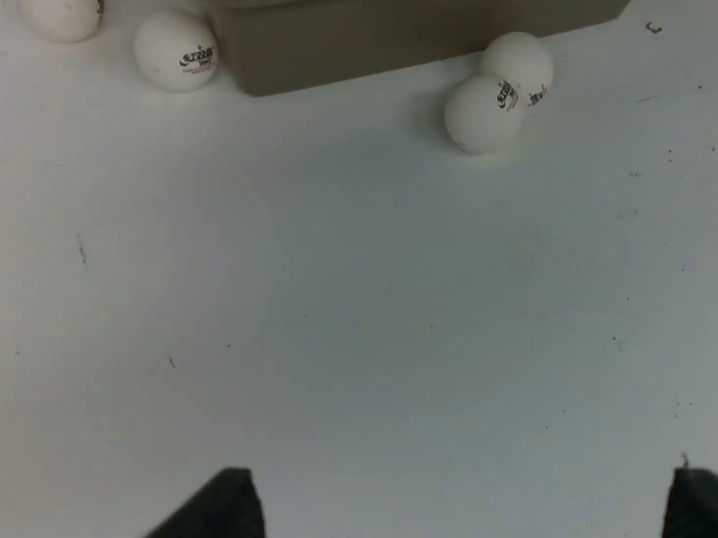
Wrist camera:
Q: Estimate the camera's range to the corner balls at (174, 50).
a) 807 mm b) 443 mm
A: b
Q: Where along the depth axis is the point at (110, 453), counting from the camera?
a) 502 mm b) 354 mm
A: b
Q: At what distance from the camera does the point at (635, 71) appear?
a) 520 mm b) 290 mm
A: a
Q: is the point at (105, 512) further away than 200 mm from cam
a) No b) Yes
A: b
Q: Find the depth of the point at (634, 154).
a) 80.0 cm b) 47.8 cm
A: b
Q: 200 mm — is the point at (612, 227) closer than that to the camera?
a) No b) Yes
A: a
